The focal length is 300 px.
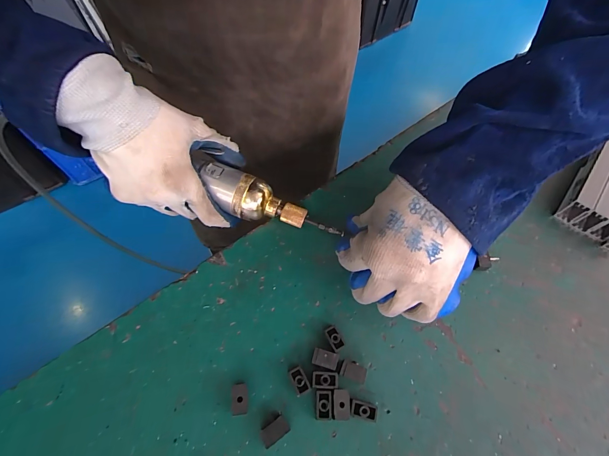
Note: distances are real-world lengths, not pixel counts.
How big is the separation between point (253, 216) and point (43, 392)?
20.0 centimetres

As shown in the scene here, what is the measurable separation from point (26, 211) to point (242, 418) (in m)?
1.525

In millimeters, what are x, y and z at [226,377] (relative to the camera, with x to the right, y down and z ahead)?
(-58, 112, 226)

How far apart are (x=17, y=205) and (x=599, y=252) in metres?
1.786

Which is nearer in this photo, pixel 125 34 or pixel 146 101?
pixel 146 101

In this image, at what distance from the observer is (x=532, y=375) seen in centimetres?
23.1

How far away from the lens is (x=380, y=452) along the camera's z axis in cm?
20.7

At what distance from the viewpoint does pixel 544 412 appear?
0.719 feet

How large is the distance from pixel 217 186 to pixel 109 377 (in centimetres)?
16.8

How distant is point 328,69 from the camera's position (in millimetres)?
396

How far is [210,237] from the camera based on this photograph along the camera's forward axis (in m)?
0.690

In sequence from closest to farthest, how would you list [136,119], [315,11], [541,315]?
[136,119]
[541,315]
[315,11]

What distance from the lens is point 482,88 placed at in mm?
191

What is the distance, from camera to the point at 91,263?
5.090 feet

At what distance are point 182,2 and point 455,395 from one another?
1.371 ft

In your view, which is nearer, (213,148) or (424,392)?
(424,392)

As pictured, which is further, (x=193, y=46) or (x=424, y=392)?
(x=193, y=46)

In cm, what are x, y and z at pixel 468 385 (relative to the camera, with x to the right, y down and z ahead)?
(12.4, 11.9, 22.7)

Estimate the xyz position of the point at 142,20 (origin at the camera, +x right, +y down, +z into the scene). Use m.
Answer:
(-0.174, -0.223, 0.323)

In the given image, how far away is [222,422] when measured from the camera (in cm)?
21.2

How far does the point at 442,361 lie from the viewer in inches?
9.23

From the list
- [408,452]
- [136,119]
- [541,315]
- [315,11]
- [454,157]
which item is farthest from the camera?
[315,11]

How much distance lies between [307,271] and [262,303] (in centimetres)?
4.8
